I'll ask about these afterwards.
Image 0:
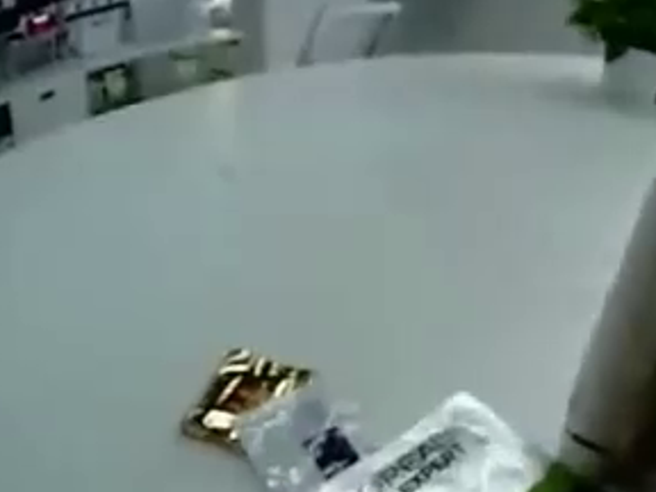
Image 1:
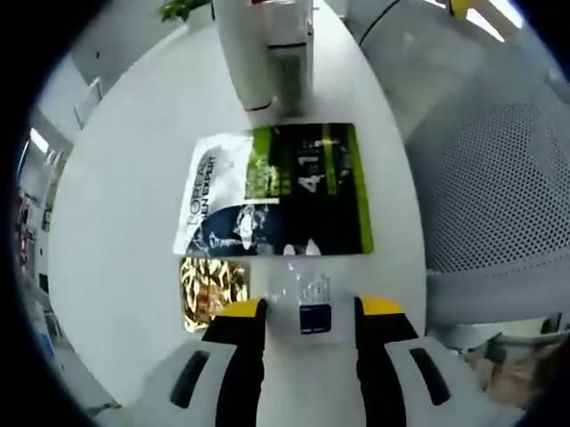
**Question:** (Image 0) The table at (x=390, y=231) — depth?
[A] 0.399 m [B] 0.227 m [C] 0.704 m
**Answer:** [A]

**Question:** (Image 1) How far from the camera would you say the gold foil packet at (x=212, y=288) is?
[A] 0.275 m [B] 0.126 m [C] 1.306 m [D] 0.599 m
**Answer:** [B]

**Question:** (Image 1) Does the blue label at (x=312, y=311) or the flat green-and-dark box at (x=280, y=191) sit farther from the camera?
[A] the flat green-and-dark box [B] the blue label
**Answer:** [A]

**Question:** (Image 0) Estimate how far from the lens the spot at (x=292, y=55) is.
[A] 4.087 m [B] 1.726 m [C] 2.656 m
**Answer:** [C]

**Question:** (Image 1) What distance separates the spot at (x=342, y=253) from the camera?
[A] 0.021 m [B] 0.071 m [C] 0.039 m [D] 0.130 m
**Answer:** [D]

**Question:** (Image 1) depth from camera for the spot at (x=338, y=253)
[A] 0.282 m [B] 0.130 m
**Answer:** [B]

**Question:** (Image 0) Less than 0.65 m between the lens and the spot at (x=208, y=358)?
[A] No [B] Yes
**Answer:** [B]

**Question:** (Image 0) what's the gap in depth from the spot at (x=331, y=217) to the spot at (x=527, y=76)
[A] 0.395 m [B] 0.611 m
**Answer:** [B]

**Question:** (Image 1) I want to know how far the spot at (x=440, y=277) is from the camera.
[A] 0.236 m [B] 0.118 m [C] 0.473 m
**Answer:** [B]

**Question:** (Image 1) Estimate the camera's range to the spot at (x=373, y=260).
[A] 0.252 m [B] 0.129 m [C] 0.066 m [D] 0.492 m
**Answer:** [B]

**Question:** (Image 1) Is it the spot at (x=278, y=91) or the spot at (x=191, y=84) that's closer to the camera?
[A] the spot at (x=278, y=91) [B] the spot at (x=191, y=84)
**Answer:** [A]

